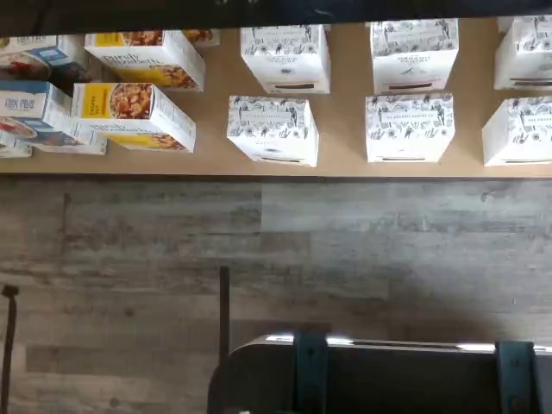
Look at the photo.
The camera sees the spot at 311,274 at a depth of 100.3 cm.
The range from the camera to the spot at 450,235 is 96.4 cm.
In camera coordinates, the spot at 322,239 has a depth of 100.7 cm.
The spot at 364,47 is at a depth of 96.6 cm.
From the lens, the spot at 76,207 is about 110.9 cm away.
